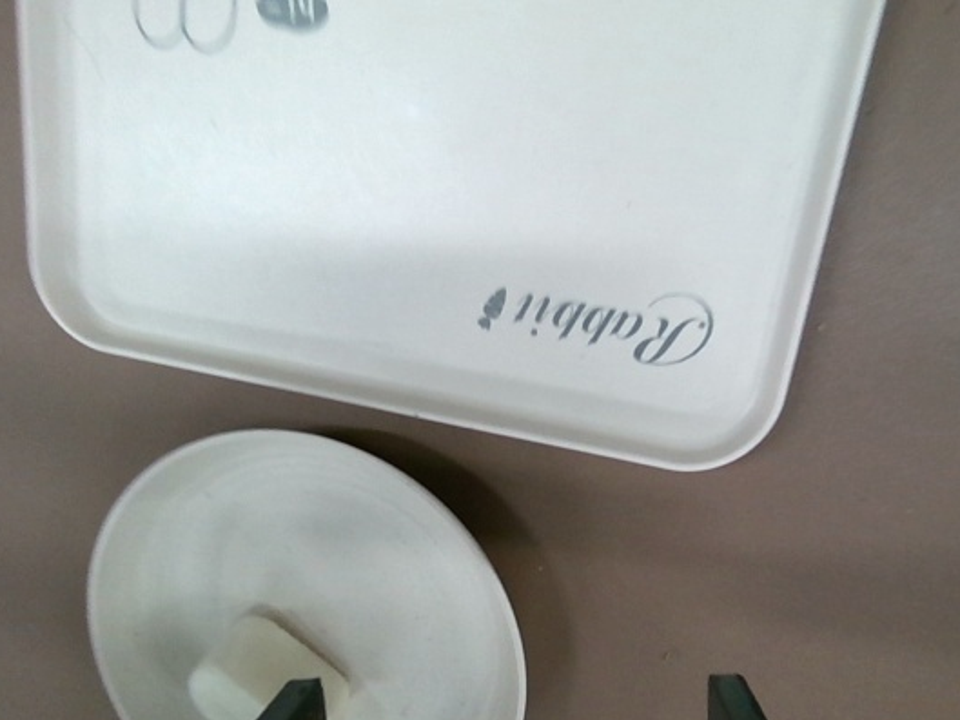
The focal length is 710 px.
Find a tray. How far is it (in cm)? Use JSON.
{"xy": [536, 222], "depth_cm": 25.9}
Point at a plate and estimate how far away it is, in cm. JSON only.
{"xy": [294, 526], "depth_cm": 30.6}
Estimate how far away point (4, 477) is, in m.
0.34
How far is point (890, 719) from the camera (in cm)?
28.2
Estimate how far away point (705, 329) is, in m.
0.26
